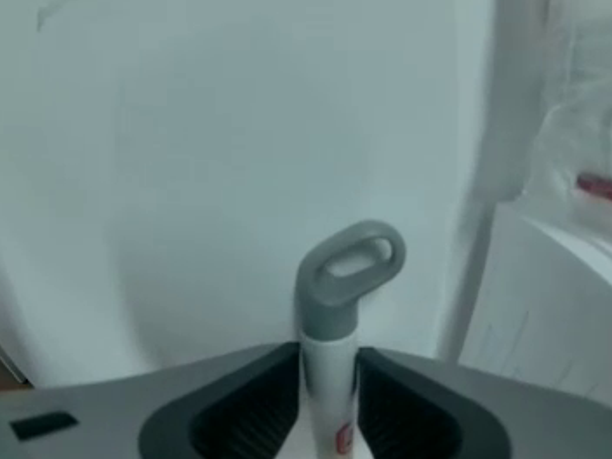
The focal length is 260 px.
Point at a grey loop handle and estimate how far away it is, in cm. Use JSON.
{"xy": [327, 299], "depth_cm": 8.3}
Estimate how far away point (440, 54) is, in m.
0.071
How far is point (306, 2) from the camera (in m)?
0.065
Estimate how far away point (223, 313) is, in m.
0.109
